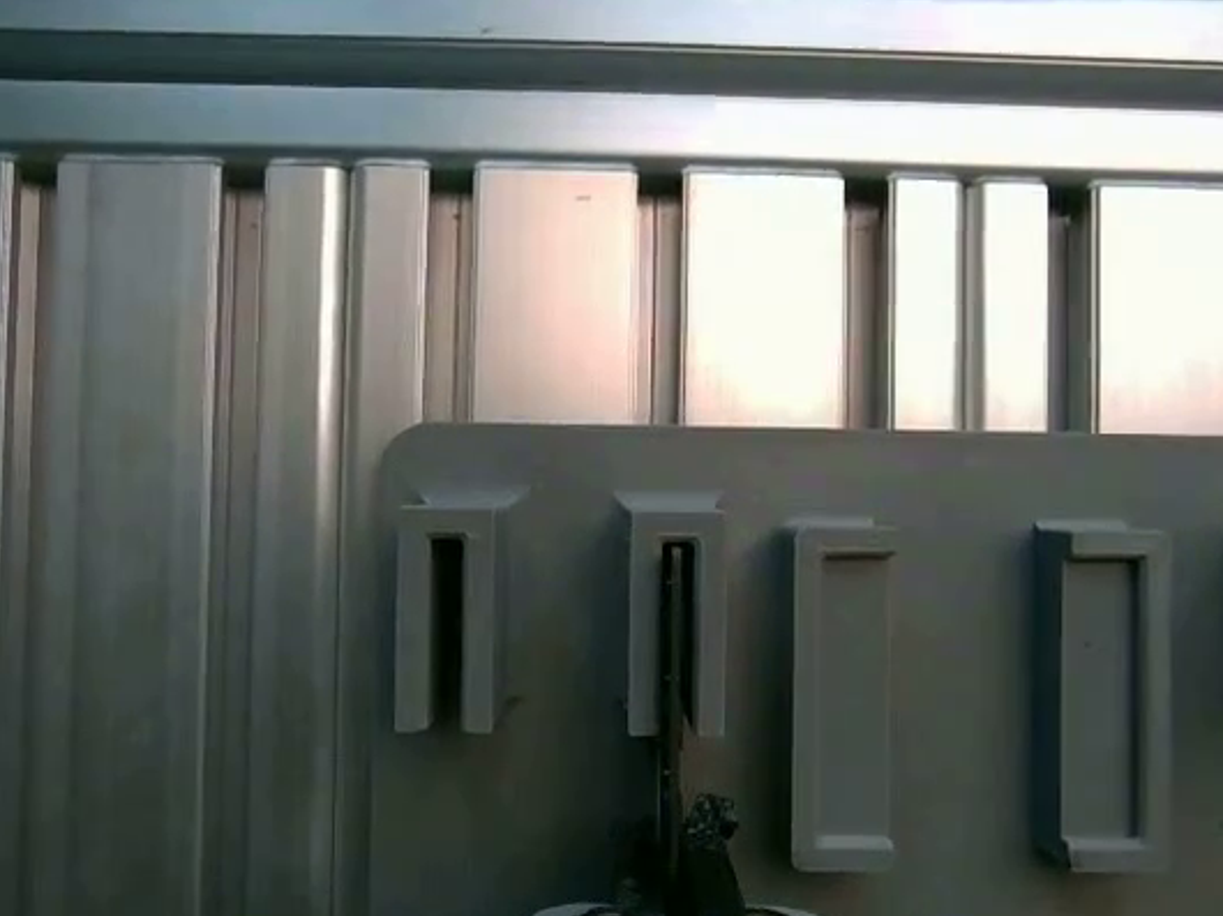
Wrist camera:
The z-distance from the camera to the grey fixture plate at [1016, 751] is 16.6 cm.
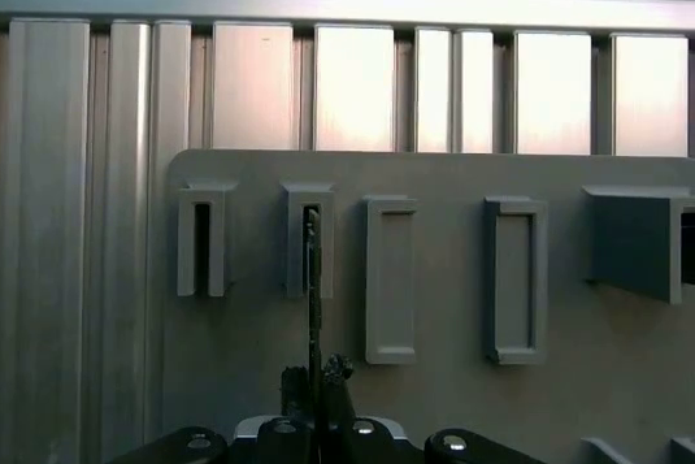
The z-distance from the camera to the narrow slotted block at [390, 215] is 18.6 cm.
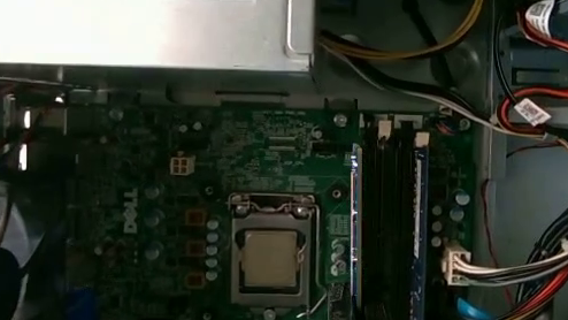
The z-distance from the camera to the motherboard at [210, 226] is 25.9 cm.
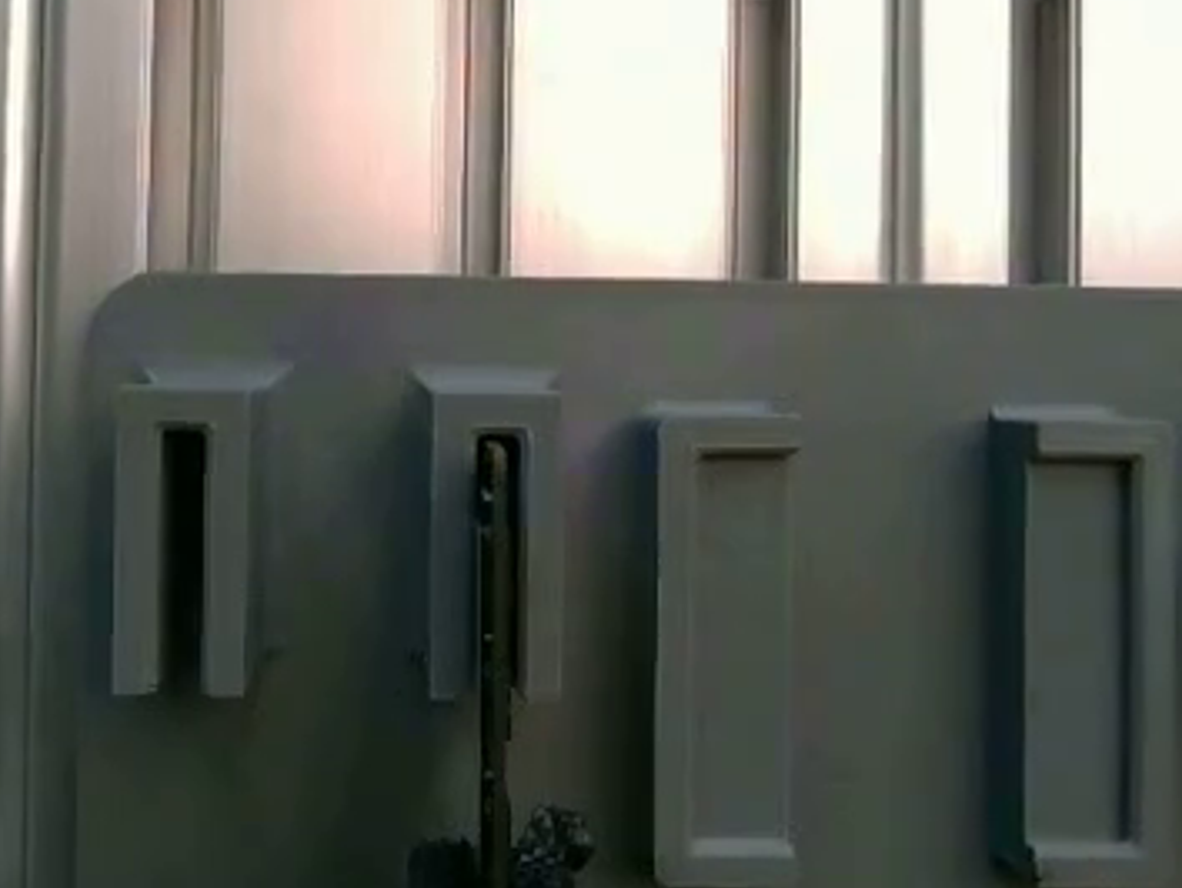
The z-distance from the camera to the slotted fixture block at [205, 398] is 15.5 cm.
